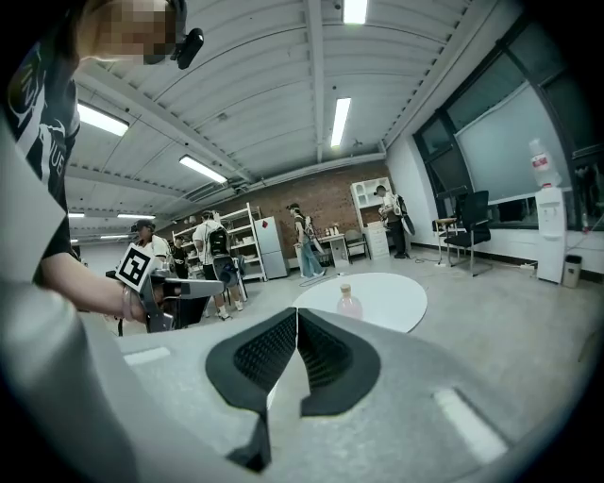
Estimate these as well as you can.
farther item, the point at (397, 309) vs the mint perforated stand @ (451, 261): Not in view
